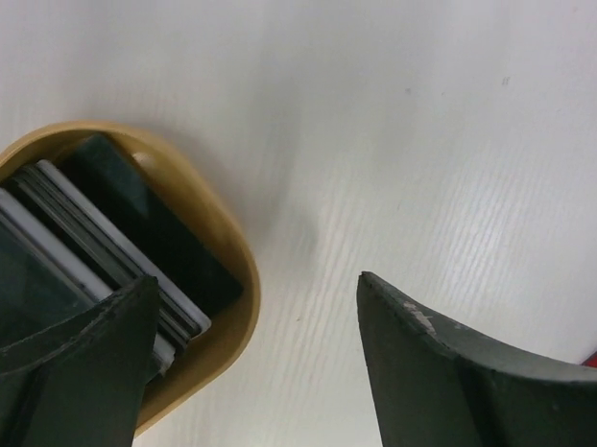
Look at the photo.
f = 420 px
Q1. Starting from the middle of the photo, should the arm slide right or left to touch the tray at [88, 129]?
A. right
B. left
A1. B. left

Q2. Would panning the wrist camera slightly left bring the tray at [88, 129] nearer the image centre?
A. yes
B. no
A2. A. yes

